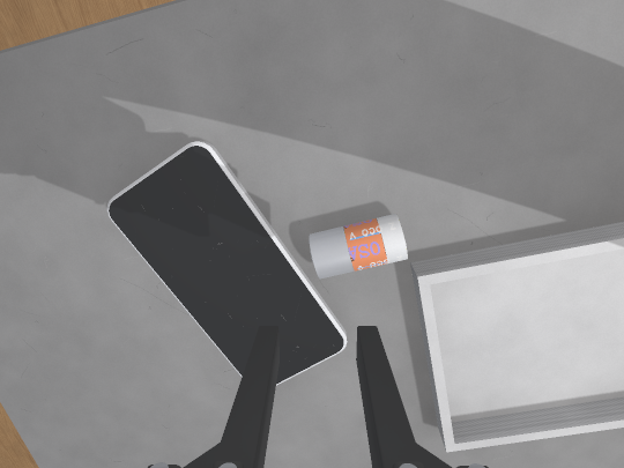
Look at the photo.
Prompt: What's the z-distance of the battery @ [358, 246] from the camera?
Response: 198 mm

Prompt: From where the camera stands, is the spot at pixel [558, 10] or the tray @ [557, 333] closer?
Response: the spot at pixel [558, 10]

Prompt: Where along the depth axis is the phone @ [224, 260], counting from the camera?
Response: 223 mm

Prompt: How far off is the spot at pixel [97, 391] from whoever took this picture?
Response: 271 mm

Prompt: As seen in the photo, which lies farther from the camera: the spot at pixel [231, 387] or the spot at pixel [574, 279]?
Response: the spot at pixel [231, 387]

